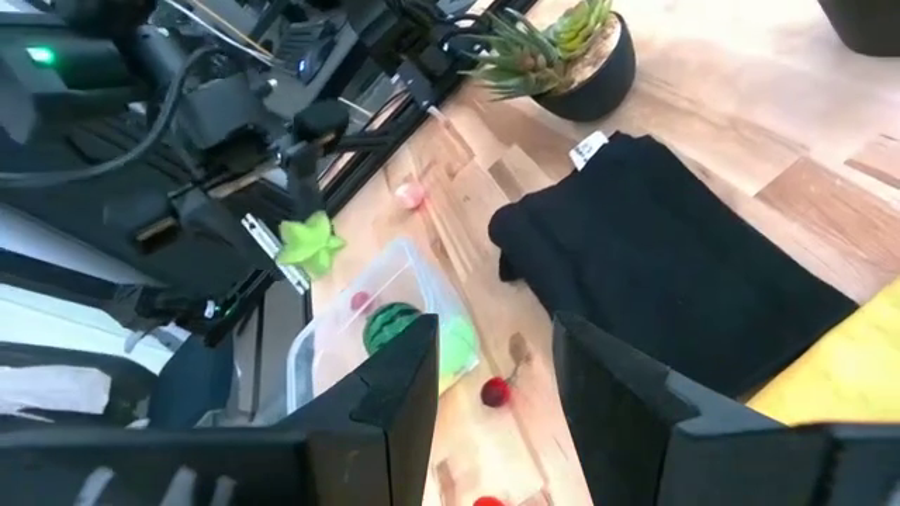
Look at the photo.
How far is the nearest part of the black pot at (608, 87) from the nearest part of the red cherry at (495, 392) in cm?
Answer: 24.2
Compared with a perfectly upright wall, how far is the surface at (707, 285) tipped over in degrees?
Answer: 86
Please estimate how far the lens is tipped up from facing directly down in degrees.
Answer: 54
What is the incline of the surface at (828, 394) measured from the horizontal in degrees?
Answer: 5
